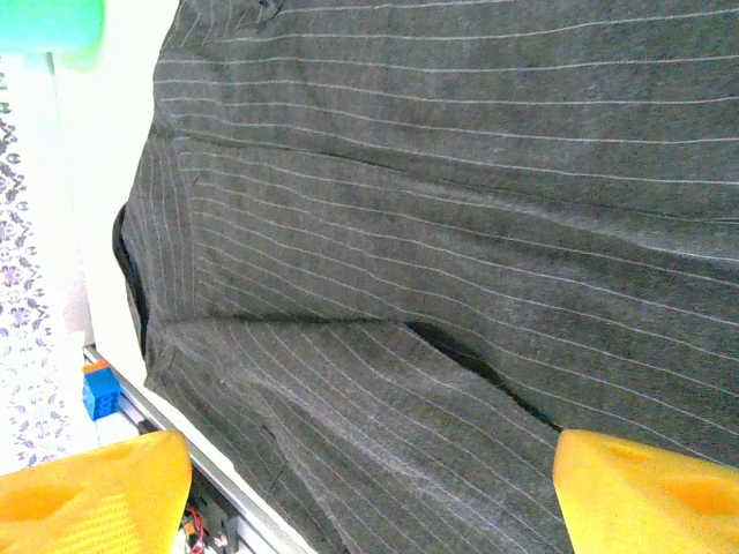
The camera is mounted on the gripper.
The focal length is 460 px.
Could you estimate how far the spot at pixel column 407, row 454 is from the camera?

It's roughly 21.8 cm from the lens.

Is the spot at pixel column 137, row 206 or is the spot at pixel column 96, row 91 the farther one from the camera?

The spot at pixel column 96, row 91 sits farther back.

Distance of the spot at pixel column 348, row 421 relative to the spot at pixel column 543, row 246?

Around 13.4 cm.

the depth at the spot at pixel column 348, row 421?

Close to 23.9 cm.

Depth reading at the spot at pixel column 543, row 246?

17.5 cm or so.

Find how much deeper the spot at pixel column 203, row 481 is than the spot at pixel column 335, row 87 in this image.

Estimated 22.0 cm.

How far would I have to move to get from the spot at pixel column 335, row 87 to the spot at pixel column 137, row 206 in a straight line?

My estimate is 24.2 cm.

